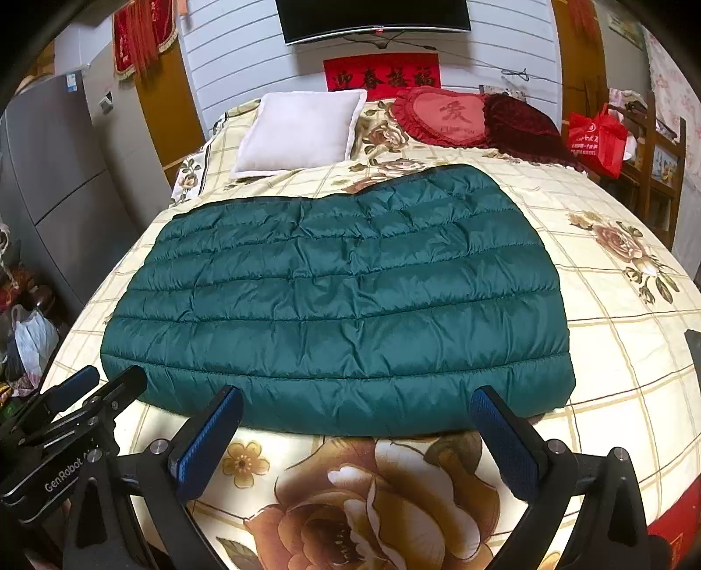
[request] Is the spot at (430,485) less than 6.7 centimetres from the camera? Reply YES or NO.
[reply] NO
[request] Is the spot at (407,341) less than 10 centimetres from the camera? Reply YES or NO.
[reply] NO
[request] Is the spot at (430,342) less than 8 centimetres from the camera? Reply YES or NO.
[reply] NO
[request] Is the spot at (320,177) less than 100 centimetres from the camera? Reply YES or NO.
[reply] YES
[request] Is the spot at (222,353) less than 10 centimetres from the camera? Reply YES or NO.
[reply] NO
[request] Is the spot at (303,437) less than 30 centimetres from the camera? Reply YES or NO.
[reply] YES
